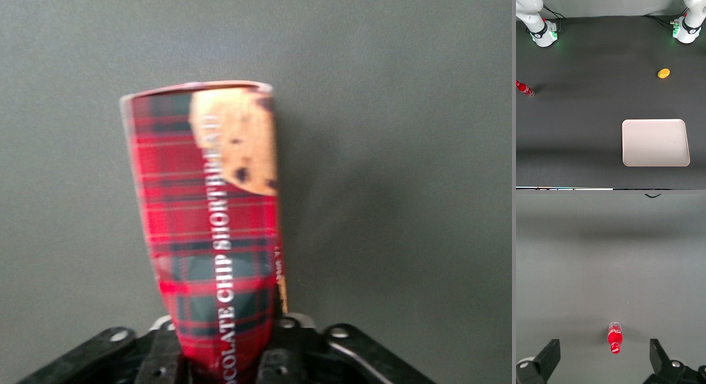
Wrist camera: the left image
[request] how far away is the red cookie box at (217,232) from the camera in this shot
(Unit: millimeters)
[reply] 93 millimeters
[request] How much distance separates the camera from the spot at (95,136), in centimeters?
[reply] 16.5 centimeters
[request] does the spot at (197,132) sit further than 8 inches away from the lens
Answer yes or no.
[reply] no
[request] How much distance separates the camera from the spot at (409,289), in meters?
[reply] 0.192 meters
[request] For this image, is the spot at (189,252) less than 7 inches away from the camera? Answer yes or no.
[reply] yes
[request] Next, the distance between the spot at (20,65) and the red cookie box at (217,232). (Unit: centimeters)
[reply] 14.7 centimeters
